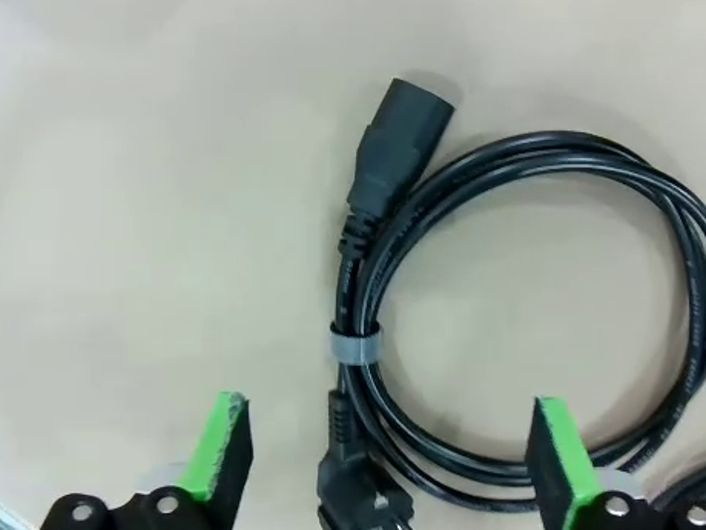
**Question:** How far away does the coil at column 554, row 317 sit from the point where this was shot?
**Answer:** The range from the camera to the coil at column 554, row 317 is 202 mm.

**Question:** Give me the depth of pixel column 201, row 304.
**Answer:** The distance from the camera to pixel column 201, row 304 is 217 mm.

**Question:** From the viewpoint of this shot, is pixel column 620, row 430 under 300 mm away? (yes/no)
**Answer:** Yes

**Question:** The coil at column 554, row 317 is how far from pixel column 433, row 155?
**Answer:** From pixel column 433, row 155 to the coil at column 554, row 317 it is 77 mm.

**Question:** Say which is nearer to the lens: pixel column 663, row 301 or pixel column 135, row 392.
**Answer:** In the depth comparison of pixel column 663, row 301 and pixel column 135, row 392, the closer one is pixel column 663, row 301.

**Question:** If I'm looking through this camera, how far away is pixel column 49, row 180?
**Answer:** Relative to the camera, pixel column 49, row 180 sits at a depth of 209 mm.

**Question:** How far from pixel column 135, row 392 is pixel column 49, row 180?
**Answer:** The real-world distance between pixel column 49, row 180 and pixel column 135, row 392 is approximately 100 mm.

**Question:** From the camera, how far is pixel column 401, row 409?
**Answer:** The distance between the lens and pixel column 401, row 409 is 212 mm.

